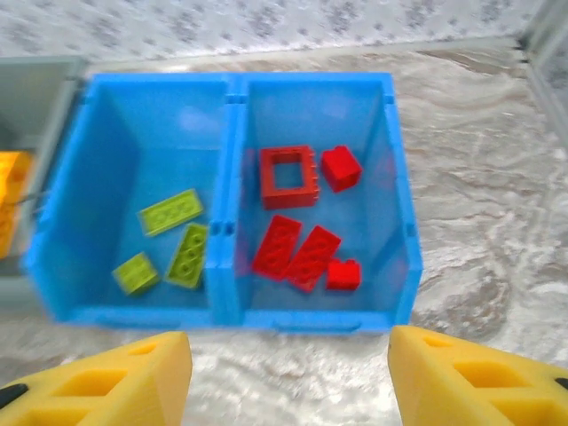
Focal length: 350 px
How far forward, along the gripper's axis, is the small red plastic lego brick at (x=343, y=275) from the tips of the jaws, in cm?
20.6 cm

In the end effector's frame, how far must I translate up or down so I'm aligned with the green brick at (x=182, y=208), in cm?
8.9 cm down

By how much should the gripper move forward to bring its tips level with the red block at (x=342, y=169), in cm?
30.0 cm

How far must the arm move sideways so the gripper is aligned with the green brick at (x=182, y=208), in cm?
11.6 cm to the left

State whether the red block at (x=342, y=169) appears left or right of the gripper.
right

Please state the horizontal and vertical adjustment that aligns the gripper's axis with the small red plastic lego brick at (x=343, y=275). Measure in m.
0.056 m to the right, then 0.124 m down

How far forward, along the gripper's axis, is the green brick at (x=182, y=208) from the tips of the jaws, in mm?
287 mm

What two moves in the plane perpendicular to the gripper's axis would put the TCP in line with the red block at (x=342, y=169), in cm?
6.3 cm to the right, then 4.8 cm down

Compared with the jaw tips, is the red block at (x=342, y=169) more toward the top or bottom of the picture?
top

